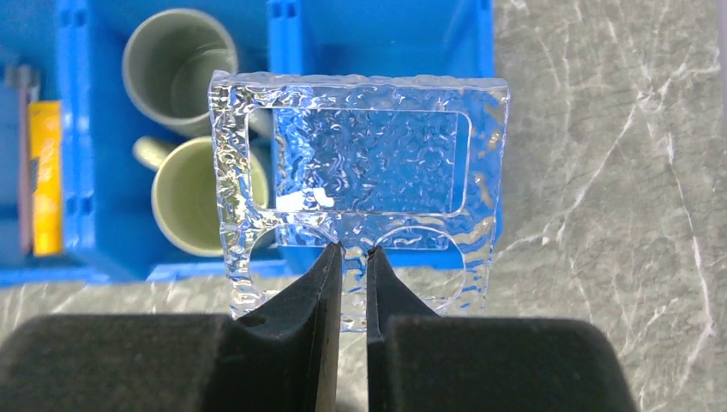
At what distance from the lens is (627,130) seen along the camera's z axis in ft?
1.25

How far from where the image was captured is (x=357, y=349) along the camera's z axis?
32mm

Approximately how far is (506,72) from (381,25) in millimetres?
142

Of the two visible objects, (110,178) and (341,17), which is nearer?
(110,178)

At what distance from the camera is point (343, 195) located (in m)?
0.13

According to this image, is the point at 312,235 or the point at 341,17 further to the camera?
the point at 341,17

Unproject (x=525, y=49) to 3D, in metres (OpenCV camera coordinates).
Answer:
(0.160, -0.160, 0.381)

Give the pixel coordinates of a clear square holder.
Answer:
[369, 163]

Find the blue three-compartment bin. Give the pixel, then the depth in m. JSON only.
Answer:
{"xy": [386, 51], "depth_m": 0.370}

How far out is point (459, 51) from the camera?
0.32 m

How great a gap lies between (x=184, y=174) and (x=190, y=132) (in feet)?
0.12

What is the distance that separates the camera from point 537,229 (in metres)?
0.38

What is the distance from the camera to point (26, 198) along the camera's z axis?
0.36m

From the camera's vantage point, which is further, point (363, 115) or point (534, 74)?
point (534, 74)

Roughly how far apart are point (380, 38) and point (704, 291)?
41.8 centimetres

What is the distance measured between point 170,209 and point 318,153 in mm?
220

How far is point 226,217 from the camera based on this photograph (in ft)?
0.44

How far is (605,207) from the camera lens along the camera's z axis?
38.1cm

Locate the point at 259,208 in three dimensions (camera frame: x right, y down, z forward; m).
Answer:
(-0.040, 0.001, 0.133)
